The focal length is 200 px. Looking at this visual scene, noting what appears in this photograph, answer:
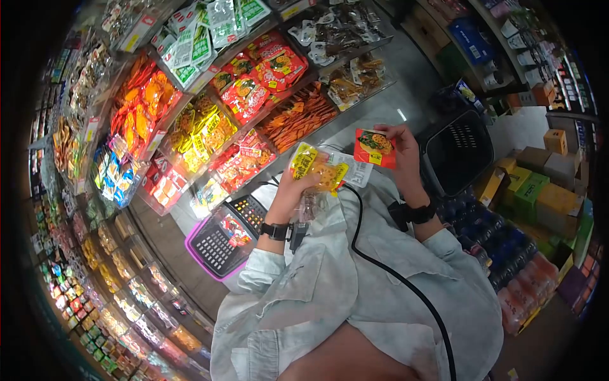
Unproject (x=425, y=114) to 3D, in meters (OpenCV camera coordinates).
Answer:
(0.846, -0.591, 1.171)

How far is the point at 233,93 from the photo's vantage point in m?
0.528

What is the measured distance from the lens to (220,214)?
5.114 feet

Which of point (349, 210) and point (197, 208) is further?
point (197, 208)

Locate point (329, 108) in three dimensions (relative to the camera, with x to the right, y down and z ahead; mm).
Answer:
(75, -343, 717)

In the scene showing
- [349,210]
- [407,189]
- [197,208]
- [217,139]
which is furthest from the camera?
[197,208]

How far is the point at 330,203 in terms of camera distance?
48.0 centimetres

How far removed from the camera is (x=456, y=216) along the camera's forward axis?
106.8cm

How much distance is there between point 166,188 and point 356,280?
873 millimetres

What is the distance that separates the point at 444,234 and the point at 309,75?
0.565 m

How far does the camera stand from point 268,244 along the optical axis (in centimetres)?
40.8

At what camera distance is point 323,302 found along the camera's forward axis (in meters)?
0.228

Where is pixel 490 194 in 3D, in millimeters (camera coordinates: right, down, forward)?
(1253, -5, 926)

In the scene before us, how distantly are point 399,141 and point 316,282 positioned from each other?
30.5 centimetres

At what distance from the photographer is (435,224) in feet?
1.161

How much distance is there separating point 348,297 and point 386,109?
1345 mm

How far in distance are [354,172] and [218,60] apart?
46.2 cm

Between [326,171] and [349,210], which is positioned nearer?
[326,171]

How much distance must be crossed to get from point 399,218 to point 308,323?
1.000ft

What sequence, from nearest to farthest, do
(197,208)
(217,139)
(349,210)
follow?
(349,210) → (217,139) → (197,208)

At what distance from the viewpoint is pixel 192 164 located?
663 millimetres

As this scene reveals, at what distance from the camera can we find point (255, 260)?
0.395m
